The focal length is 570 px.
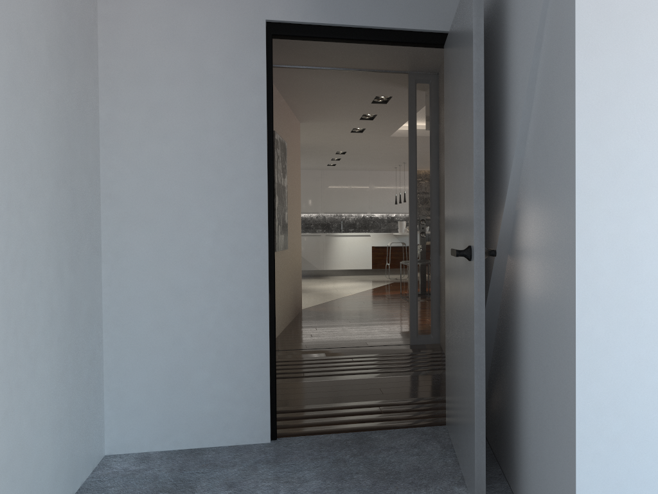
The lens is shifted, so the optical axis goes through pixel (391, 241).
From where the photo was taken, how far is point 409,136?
5176mm

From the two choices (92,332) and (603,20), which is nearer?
(603,20)

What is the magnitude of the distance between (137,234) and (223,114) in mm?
703

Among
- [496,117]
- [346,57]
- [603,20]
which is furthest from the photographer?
[346,57]

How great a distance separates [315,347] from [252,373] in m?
2.37

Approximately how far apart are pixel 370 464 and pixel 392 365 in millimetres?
1866

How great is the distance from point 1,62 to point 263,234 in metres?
1.31

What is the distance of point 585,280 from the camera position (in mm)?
1504

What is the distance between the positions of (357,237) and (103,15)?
10.7 meters

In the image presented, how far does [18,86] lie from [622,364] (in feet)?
6.64

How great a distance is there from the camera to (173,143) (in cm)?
271

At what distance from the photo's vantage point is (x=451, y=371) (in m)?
2.79

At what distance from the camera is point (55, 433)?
6.86 feet

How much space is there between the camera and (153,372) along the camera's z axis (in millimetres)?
2708

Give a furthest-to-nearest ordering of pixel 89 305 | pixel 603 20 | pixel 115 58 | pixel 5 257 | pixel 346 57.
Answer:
pixel 346 57, pixel 115 58, pixel 89 305, pixel 5 257, pixel 603 20

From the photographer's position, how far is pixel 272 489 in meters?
2.30

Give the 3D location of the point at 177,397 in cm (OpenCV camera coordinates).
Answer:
(-103, 75, 273)

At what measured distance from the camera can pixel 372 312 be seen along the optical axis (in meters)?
7.25

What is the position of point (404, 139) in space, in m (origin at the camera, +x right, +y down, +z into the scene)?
(0.21, -1.62, 8.96)

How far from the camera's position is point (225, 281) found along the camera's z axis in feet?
9.07

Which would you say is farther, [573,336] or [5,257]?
[5,257]

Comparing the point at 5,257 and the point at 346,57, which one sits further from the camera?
the point at 346,57

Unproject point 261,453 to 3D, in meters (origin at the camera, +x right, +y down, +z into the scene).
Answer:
(-0.62, 1.01, 2.68)
